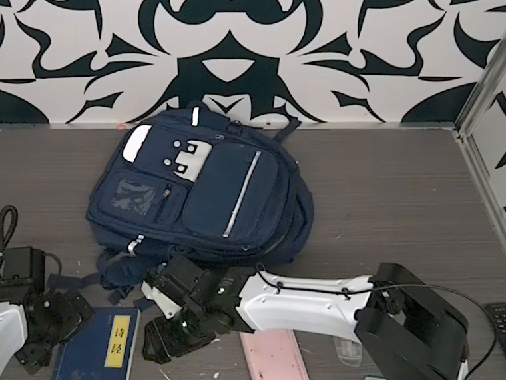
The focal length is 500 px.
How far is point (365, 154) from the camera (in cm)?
124.9
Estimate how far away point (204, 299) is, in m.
0.713
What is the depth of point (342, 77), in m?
1.192
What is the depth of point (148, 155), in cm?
112.1
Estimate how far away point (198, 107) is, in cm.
118.6
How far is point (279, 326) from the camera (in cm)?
63.0
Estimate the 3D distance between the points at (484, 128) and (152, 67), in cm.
83.0
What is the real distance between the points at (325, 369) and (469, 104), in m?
0.763
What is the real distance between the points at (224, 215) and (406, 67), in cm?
56.4
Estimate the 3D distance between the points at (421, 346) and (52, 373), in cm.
61.5
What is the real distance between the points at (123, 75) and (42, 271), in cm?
55.9
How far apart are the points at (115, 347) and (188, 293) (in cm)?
25.1
